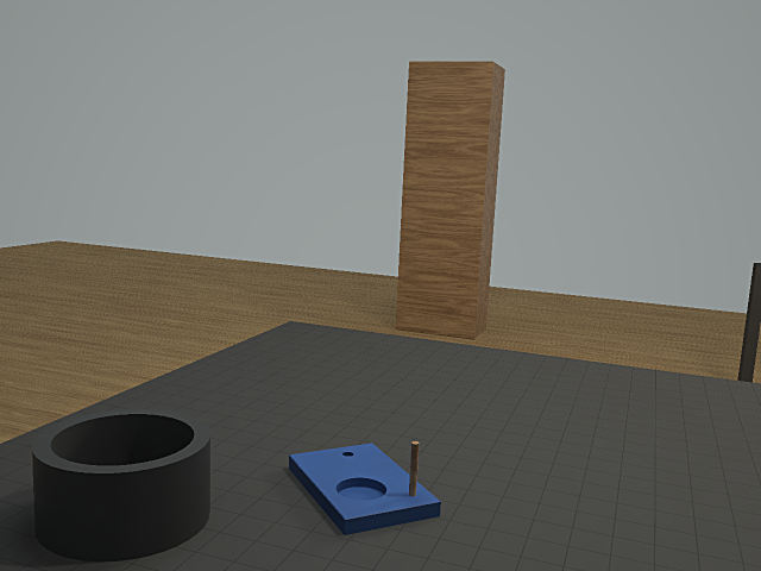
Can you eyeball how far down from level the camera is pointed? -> 10°
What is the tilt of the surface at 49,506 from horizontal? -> 90°
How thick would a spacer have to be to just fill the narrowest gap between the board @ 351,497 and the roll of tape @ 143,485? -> 0.06 meters
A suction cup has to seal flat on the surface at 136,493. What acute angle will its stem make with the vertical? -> 90°
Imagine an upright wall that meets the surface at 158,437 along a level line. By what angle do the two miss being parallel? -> 0°
